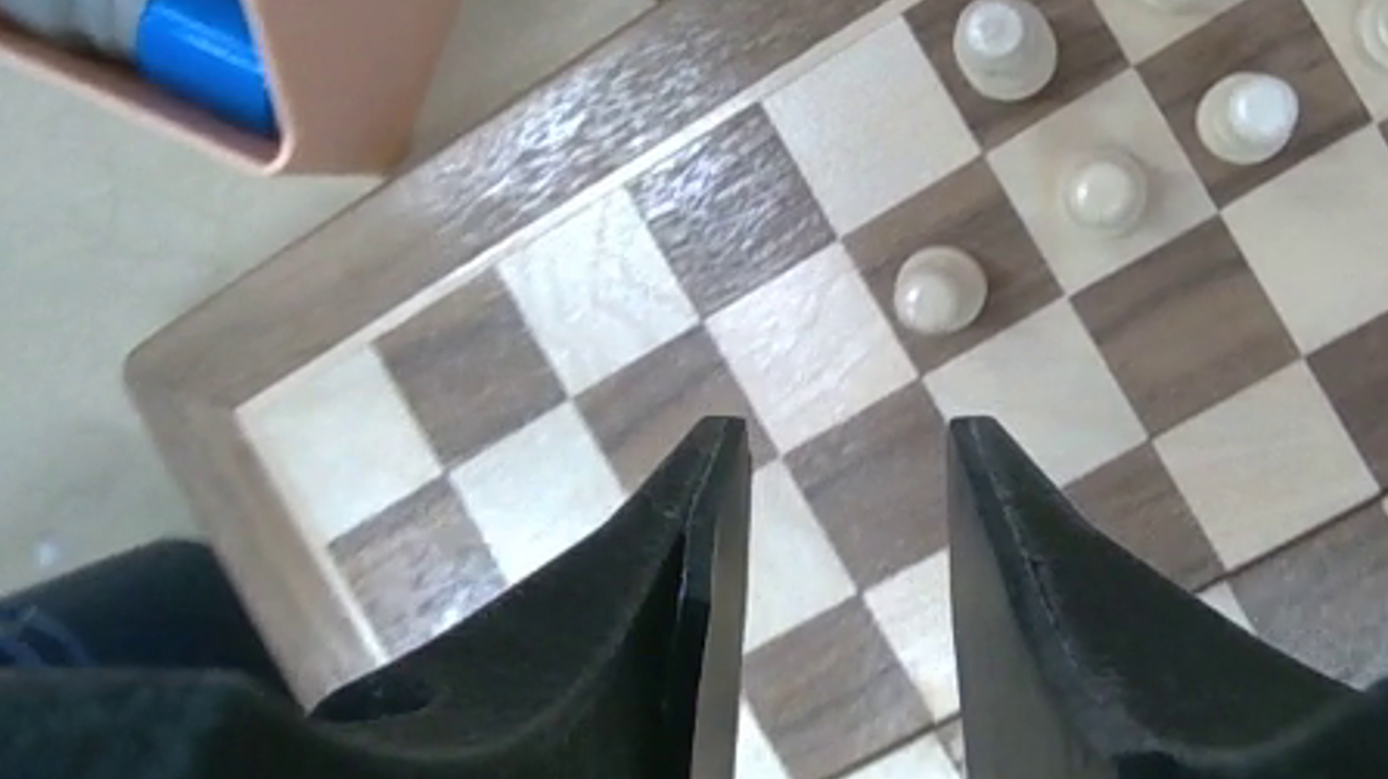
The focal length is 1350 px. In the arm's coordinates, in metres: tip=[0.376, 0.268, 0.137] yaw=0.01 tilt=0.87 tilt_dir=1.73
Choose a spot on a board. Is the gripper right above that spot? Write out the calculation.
Board: pixel (1383, 380)
Where the gripper would land: (947, 367)
Error right in the picture ≈ 0.077 m
Error up in the picture ≈ -0.002 m
Picture right, in the arm's axes = (cos(yaw), sin(yaw)) = (cos(0.01), sin(0.01)) = (1.000, 0.010)
Picture up, in the arm's axes = (-sin(yaw), cos(yaw)) = (-0.010, 1.000)
Move = error right × picture right + error up × picture up = 0.077 × (1.000, 0.010) + (-0.002) × (-0.010, 1.000) = (0.077, -0.001) m
Goal = tip + move = (0.376, 0.268) + (0.077, -0.001) = (0.453, 0.267) m
Distance to move = √(0.077² + (-0.001)²) = 0.077 m
Lined up (within 0.02 m)? 0.077 ≥ 0.02, so no
